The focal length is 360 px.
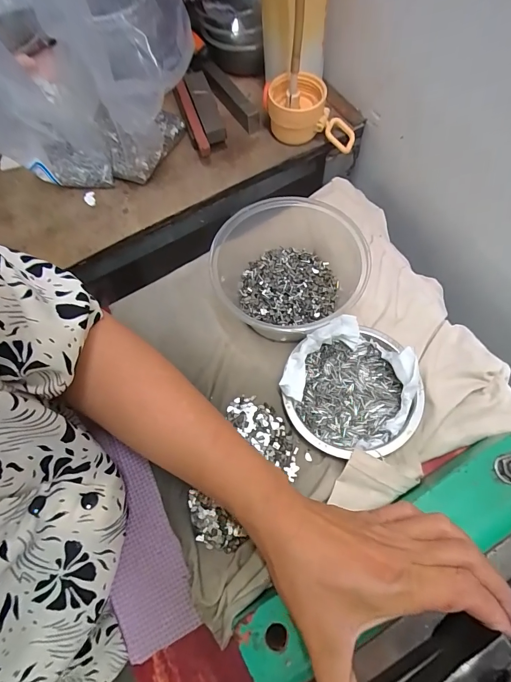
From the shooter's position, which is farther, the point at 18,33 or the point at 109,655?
the point at 18,33

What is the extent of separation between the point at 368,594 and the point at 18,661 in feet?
0.780

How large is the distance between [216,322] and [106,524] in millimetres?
200

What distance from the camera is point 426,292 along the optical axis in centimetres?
39.2

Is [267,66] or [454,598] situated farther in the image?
[267,66]

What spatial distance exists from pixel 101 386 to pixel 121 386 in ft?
0.051

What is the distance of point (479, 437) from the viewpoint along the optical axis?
32.1 cm

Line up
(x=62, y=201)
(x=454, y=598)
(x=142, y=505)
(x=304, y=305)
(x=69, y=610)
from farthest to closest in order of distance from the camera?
(x=62, y=201)
(x=304, y=305)
(x=142, y=505)
(x=69, y=610)
(x=454, y=598)

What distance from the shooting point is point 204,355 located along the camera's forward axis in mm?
361

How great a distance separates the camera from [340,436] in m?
0.326

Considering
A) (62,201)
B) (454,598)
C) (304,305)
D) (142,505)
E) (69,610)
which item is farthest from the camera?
(62,201)

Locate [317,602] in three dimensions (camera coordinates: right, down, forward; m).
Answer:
(0.034, 0.141, 0.196)

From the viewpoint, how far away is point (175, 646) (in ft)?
0.946

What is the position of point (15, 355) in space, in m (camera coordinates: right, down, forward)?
(-0.149, 0.009, 0.224)

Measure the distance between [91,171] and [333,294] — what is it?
1.007 ft

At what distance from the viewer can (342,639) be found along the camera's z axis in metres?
0.192

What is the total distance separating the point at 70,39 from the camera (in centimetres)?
35.5

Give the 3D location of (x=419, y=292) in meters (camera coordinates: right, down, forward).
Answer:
(0.180, -0.054, 0.392)

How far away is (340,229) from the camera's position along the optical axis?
0.344m

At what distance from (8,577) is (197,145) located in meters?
0.434

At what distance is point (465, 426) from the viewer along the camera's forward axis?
325 mm

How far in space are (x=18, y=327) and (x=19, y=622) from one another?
0.196 meters

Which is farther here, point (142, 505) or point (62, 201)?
point (62, 201)
